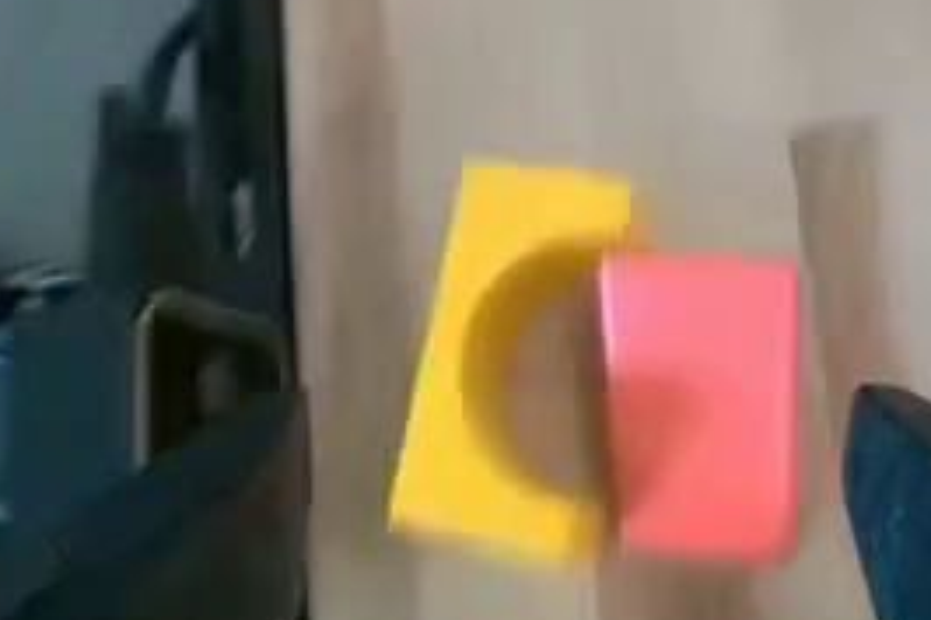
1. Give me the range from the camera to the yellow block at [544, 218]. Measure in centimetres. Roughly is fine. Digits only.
18
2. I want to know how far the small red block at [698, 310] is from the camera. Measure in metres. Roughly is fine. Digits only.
0.17
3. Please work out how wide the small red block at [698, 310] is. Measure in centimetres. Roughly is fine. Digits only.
3
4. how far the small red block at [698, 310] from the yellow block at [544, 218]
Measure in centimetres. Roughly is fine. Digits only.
3
